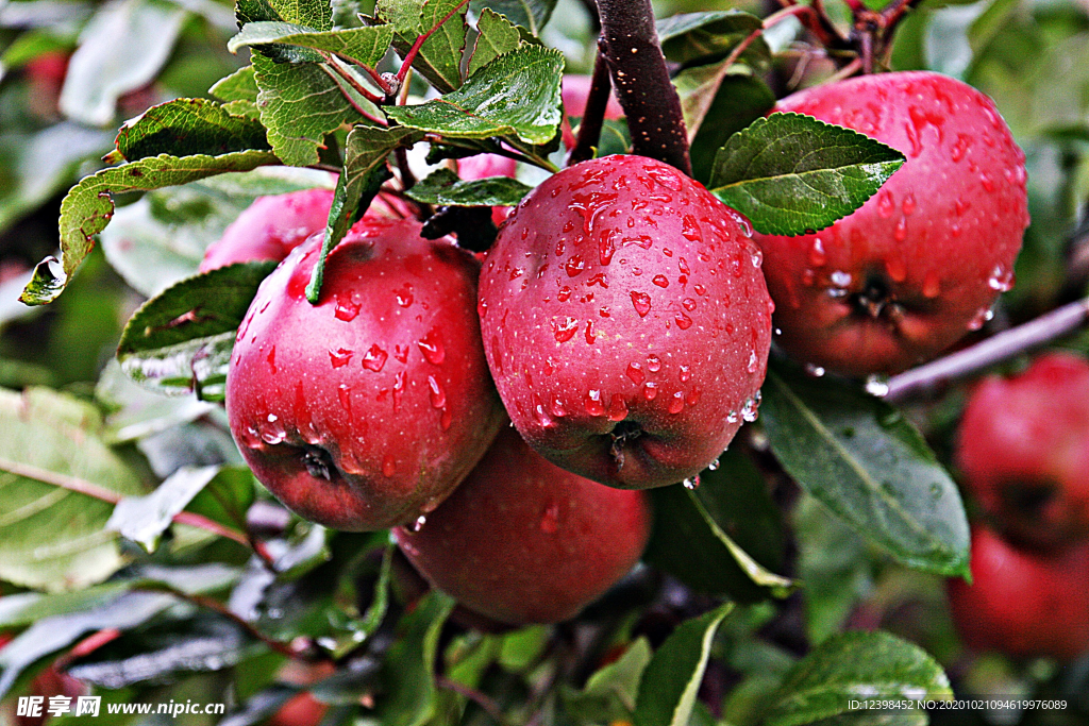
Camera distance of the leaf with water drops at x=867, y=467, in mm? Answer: 411 mm
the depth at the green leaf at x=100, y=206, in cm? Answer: 32 cm
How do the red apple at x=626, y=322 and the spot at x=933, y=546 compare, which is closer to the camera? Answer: the red apple at x=626, y=322
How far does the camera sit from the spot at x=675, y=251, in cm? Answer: 30 cm
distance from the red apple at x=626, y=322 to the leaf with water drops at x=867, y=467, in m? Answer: 0.14 m
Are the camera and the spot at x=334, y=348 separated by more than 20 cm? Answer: yes
